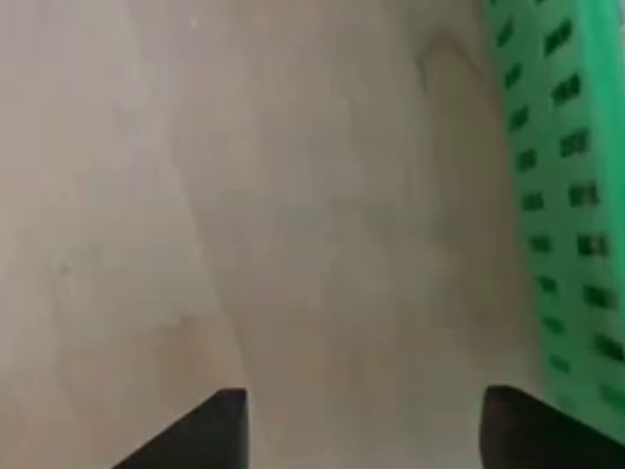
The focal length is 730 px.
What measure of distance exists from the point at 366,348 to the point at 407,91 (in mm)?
48

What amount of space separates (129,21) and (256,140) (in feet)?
0.099

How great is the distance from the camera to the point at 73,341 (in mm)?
128

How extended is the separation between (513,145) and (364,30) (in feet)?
0.112

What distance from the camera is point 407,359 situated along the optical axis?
0.446 ft

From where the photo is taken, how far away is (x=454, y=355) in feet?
0.450

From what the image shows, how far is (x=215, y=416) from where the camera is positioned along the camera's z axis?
3.61 inches

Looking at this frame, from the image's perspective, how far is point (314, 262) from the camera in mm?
134

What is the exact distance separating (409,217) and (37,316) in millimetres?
69

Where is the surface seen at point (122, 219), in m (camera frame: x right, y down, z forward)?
(-0.034, -0.002, 0.129)

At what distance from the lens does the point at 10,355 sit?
126 mm

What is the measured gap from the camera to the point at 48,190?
0.128 meters

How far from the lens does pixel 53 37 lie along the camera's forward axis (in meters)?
0.129

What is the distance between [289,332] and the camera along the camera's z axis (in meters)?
0.133

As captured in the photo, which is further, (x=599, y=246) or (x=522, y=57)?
(x=522, y=57)

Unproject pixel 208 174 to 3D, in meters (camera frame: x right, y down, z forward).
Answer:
(-0.019, -0.010, 0.132)

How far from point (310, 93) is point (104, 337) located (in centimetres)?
5.7

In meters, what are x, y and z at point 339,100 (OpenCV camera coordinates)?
(0.005, -0.024, 0.135)

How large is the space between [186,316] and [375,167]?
0.144ft

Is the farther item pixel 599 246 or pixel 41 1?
pixel 41 1

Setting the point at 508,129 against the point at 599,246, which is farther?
the point at 508,129
